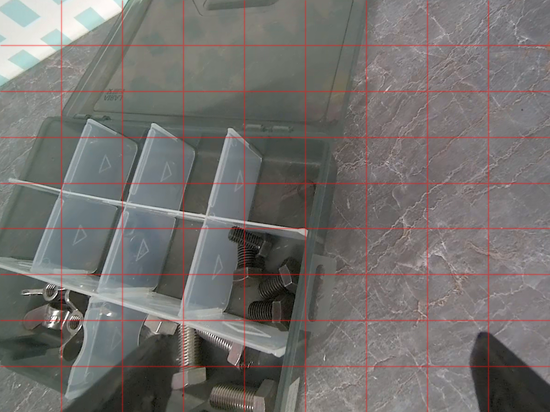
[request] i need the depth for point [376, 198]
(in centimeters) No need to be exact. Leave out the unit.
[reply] 24
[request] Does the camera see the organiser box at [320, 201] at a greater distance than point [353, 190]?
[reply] no
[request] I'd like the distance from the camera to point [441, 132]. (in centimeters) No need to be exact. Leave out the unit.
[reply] 23
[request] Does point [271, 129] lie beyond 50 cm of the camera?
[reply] no
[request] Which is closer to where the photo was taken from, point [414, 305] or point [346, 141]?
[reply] point [414, 305]
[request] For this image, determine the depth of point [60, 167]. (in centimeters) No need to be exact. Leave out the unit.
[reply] 36
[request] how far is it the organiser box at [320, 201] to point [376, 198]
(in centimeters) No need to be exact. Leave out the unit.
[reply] 6
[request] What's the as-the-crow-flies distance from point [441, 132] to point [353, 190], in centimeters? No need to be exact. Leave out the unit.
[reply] 8
